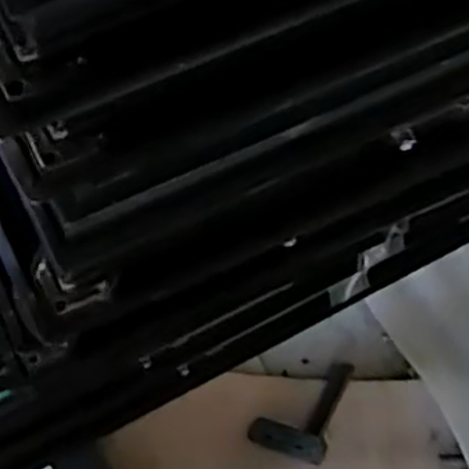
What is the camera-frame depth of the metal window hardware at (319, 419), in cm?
101.4
